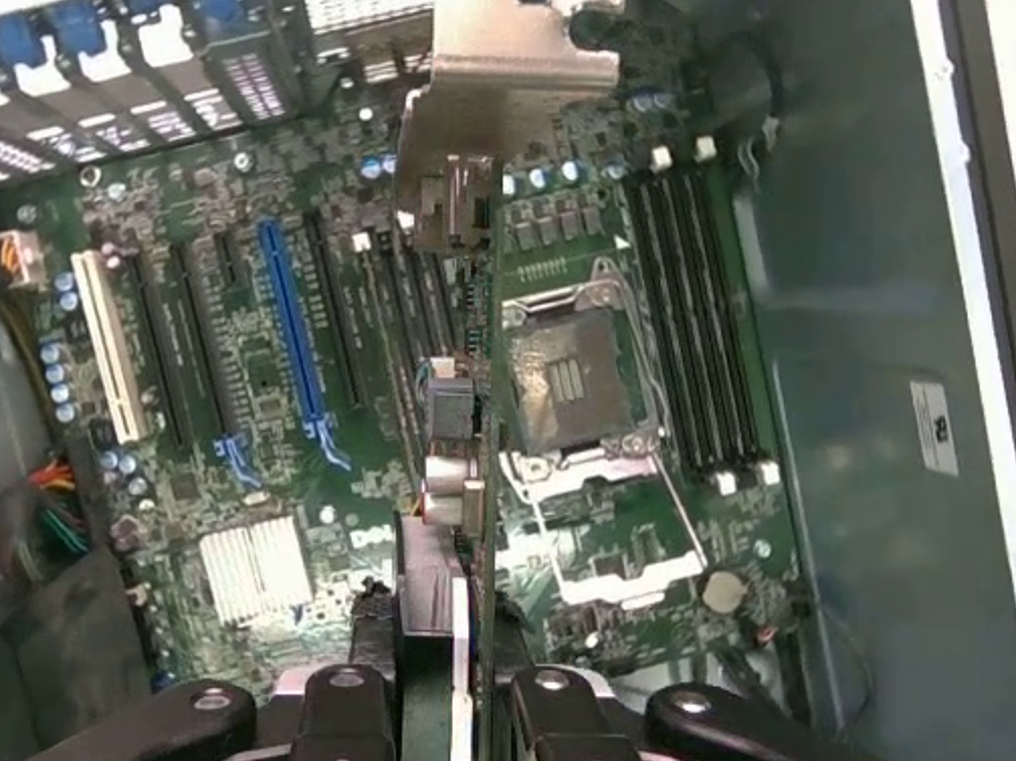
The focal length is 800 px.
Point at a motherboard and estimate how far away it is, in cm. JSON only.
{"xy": [243, 317], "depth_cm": 36.1}
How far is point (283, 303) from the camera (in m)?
0.351
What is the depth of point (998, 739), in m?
0.250
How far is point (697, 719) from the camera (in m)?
0.096
